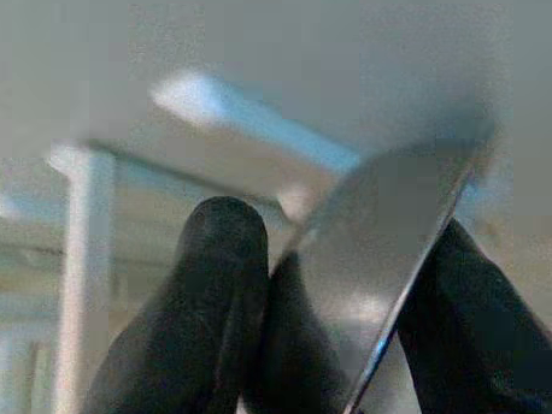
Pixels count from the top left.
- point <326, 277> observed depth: 78 millimetres
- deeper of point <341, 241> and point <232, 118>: Point <232, 118>
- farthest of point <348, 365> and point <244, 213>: Point <244, 213>
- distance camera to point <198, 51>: 90 millimetres
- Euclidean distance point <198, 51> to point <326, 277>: 48 millimetres
